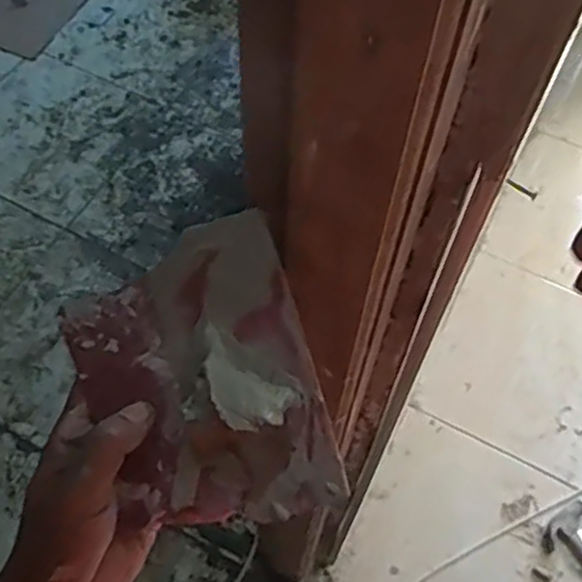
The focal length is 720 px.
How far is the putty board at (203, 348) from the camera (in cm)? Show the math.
Endpoints: (193, 225), (285, 521)
True size ≈ 17.4 cm
Size in the image = √((285 - 193)² + (521 - 225)²) = 310 px
Distance from the camera = focal length · true size / size in the image = 720 · 17.4 / 310 = 40.4 cm
